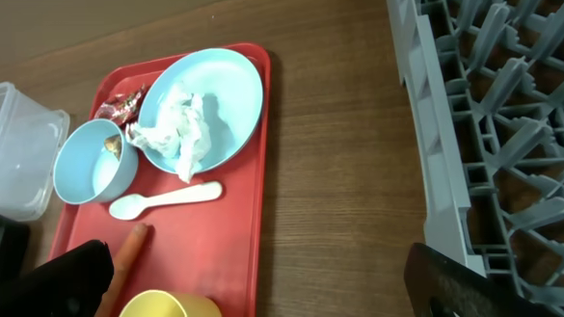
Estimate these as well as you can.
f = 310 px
1. According to the camera on the gripper, do we move up or down to point at the grey rack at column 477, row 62?
up
2. Find: distance between gripper tips and the plate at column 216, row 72. Measure in inches.
14.9 inches
3. How far away from the fingertips is the spoon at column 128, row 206 (inches)?
13.8 inches
4. how far forward must the claw go to be level with the candy wrapper at column 118, row 109
Measure in inches.
15.1 inches
5. How far in front of the tool tip does the grey rack sit along the tool axis, ignoring sideways offset (inches)?
9.3 inches
